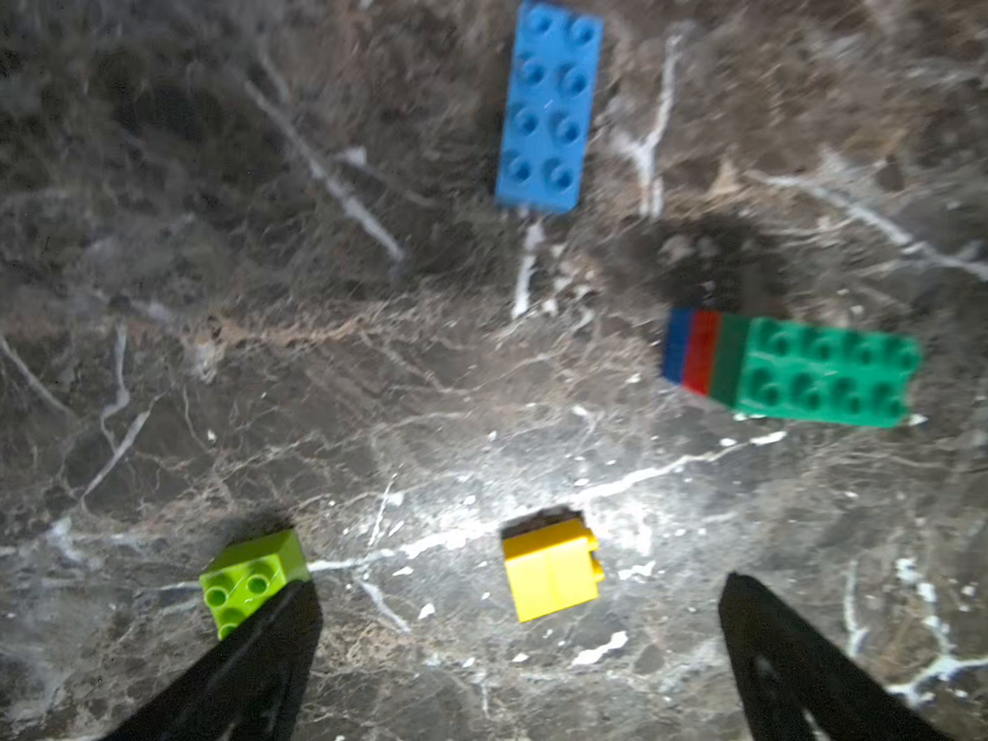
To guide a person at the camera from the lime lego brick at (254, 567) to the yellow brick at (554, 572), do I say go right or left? right
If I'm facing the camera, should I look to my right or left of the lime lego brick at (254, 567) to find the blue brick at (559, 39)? left
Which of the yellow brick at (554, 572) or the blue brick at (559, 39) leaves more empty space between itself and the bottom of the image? the blue brick
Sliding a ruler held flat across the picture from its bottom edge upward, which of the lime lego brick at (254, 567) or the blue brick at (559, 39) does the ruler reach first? the lime lego brick
